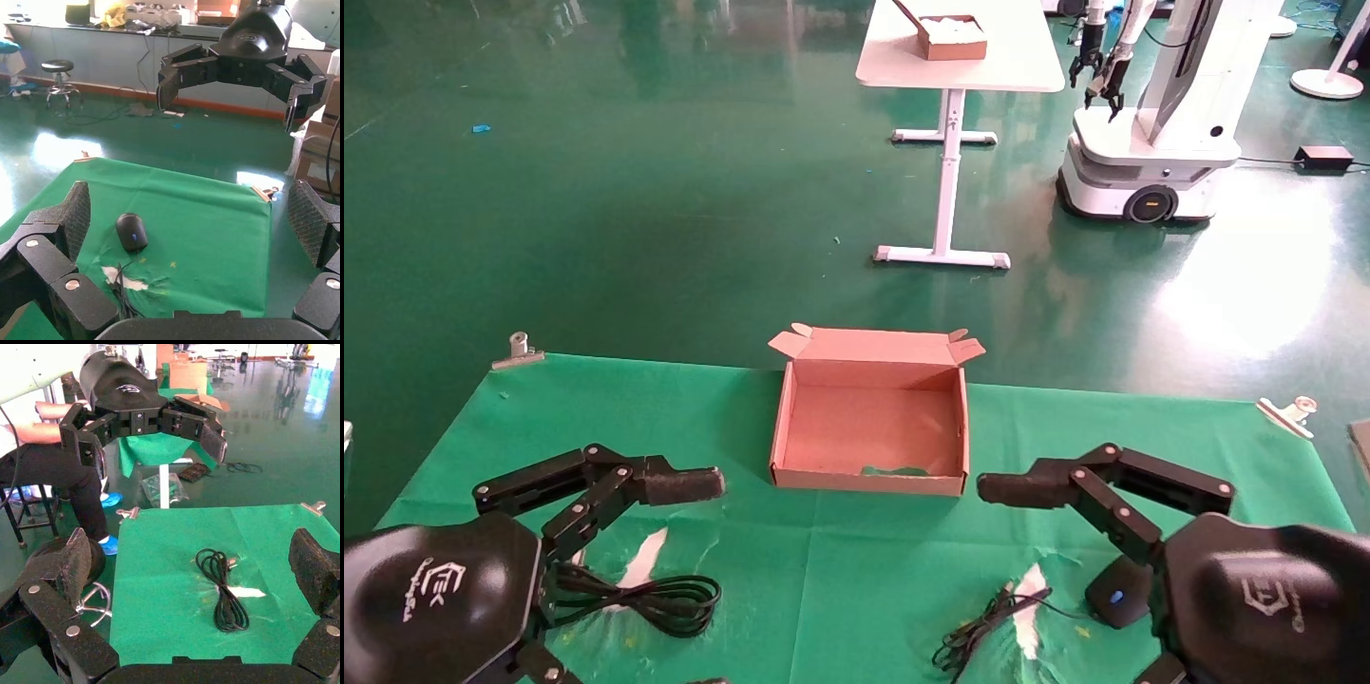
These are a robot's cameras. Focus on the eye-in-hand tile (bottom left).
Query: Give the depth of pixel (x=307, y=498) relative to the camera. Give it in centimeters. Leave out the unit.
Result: 224.3
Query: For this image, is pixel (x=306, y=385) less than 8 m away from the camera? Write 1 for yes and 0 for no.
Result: 1
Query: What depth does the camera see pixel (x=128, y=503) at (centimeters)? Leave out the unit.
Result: 223.0
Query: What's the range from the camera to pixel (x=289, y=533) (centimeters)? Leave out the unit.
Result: 83.7
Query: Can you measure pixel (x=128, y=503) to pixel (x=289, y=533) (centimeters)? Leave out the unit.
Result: 153.1
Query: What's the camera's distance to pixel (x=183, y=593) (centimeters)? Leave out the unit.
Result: 66.1
